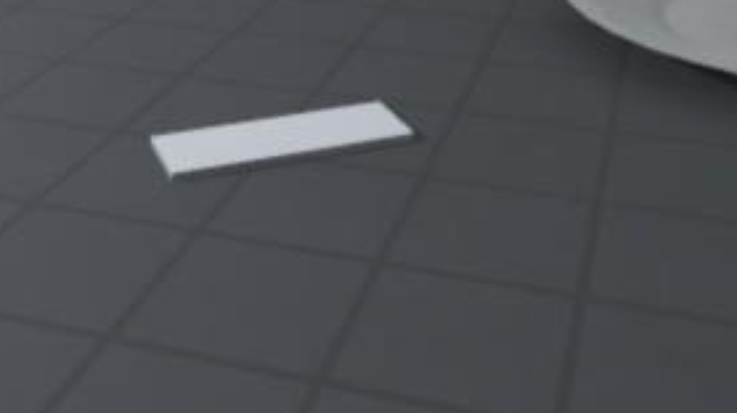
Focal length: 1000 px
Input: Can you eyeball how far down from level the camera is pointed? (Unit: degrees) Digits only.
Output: 29
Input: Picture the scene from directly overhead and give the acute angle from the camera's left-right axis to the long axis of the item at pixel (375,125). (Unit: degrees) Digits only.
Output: 24
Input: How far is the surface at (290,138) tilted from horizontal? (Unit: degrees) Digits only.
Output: 1
